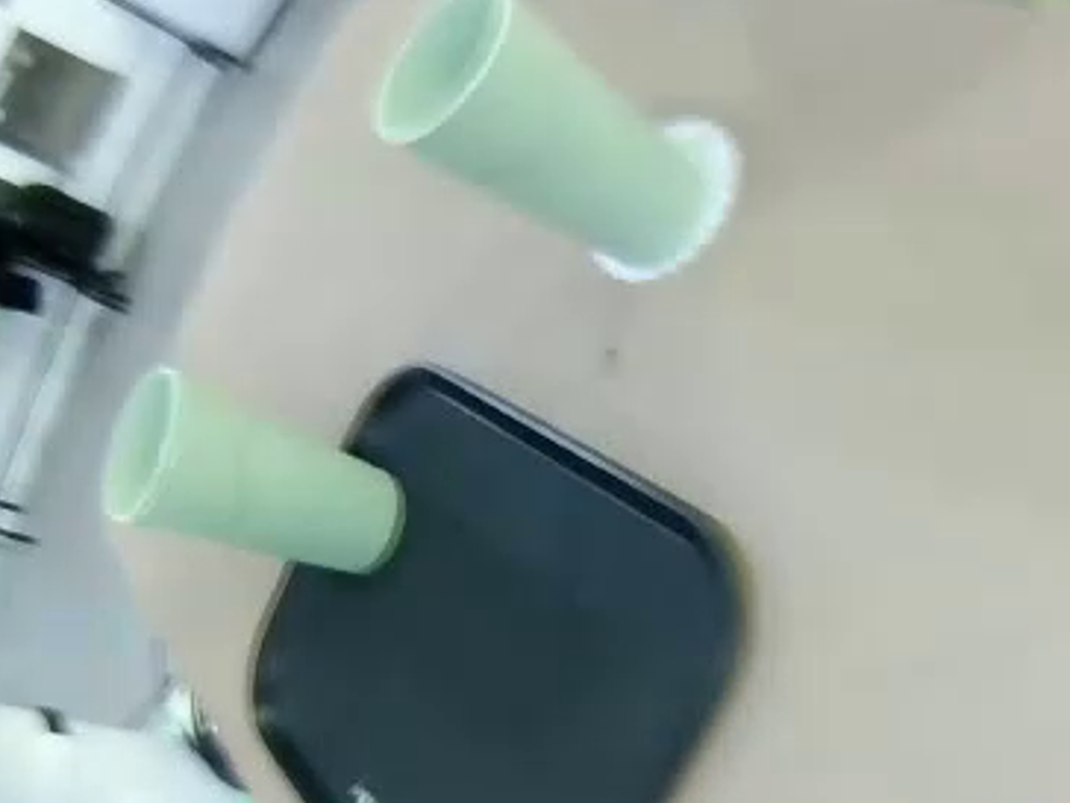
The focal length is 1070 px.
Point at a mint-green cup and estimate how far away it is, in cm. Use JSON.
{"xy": [198, 469], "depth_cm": 50.9}
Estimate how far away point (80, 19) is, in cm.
318.7
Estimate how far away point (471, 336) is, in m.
0.625
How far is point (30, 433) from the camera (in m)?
3.764
